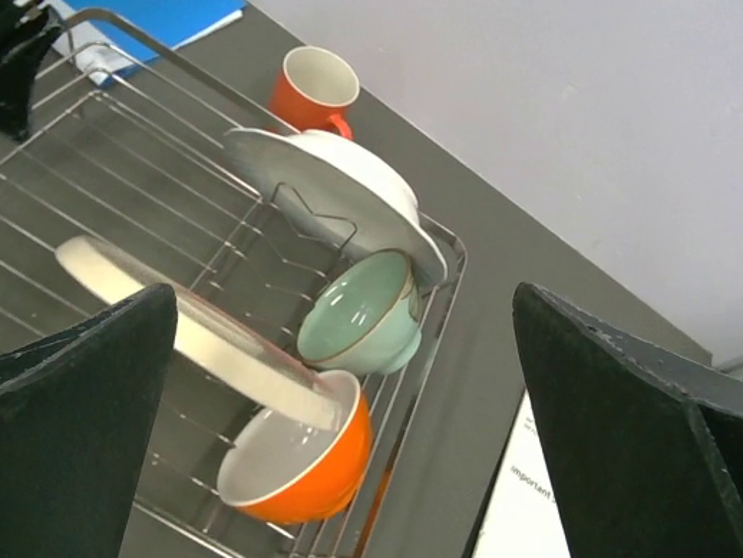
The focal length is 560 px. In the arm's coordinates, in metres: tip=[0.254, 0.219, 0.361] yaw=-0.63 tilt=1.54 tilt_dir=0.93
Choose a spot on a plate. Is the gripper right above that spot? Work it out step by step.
Plate: at (245, 370)
Where the gripper would land: (158, 522)
Offset right in the image ≈ 0.009 m
Offset up in the image ≈ 0.044 m
Image right, in the arm's axes = (cos(yaw), sin(yaw)) = (cos(-0.63), sin(-0.63)) = (0.808, -0.589)
Image up, in the arm's axes = (-sin(yaw), cos(yaw)) = (0.589, 0.808)
Move = offset right × image right + offset up × image up = 0.009 × (0.808, -0.589) + 0.044 × (0.589, 0.808) = (0.033, 0.030) m
Target = tip + move = (0.254, 0.219) + (0.033, 0.030) = (0.287, 0.249) m
Distance to move = √(0.033² + 0.030²) = 0.045 m
Lined up (within 0.02 m)? 0.045 ≥ 0.02, so no
